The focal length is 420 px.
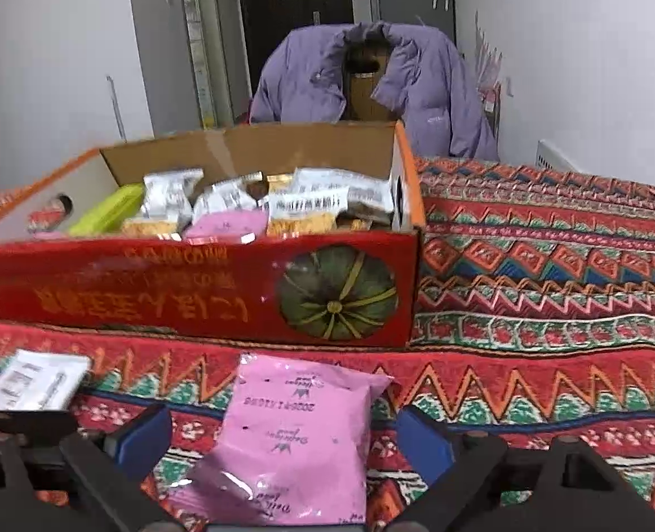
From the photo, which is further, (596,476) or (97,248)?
(97,248)

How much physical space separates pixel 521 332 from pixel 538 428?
69 mm

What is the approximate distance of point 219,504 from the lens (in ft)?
0.389

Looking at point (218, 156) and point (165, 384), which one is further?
point (218, 156)

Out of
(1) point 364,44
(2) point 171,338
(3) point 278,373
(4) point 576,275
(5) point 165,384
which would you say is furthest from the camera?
(1) point 364,44

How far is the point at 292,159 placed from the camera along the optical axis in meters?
0.398

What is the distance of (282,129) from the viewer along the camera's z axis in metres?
0.387

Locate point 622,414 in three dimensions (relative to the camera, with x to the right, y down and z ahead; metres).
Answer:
(0.154, 0.069, 0.165)

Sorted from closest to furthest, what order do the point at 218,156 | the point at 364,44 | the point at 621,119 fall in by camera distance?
the point at 218,156
the point at 621,119
the point at 364,44

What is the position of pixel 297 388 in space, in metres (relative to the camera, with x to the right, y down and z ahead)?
(-0.012, 0.050, 0.169)

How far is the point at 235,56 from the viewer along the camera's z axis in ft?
13.085

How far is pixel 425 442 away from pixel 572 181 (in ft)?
1.508

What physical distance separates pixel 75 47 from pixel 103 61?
26.7cm

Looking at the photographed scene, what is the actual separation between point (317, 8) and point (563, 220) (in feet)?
14.599

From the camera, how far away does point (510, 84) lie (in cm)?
147.6

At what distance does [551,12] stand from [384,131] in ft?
3.657

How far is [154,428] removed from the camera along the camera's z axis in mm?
108

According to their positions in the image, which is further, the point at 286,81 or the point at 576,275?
the point at 286,81

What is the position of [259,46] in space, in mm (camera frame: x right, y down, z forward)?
(-685, -2443, 4139)

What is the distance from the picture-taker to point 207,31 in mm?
3383

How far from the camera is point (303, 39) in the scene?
1.017m

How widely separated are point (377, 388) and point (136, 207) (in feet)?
1.020

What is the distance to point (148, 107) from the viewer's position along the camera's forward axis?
2437mm
